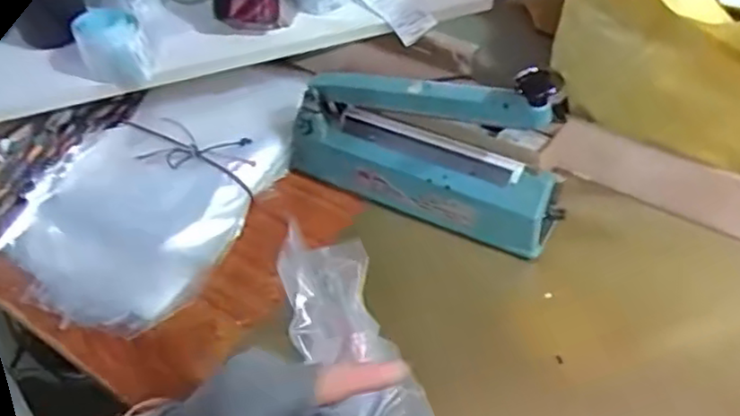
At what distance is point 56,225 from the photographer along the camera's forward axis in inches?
27.85

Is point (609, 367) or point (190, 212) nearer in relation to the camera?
point (190, 212)

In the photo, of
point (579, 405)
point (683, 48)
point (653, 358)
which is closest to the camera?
point (683, 48)

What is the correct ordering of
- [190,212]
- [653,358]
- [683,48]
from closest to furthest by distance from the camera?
[683,48] → [190,212] → [653,358]

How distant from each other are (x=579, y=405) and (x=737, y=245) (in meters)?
0.400

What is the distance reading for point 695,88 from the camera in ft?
2.173

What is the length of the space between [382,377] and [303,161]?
1.657 ft

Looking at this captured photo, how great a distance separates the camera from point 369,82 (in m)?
0.702

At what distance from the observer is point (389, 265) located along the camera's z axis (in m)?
1.045

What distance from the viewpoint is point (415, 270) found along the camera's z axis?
1.036 m

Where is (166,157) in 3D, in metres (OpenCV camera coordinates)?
(-0.226, -0.056, 0.747)

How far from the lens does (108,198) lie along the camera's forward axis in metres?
0.716

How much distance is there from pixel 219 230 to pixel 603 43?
441 millimetres

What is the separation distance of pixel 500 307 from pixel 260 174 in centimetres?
47.2

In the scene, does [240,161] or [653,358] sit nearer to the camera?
[240,161]

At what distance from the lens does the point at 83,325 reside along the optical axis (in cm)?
65.9

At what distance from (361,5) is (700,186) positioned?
44.1cm

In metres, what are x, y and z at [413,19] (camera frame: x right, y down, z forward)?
(0.054, -0.231, 0.830)

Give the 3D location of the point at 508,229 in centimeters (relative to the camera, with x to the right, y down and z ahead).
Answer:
(14.1, 2.2, 68.8)

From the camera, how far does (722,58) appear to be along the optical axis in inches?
24.12

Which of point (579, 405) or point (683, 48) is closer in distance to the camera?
point (683, 48)

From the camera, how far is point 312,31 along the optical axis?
2.660ft

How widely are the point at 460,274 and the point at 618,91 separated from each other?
1.318ft
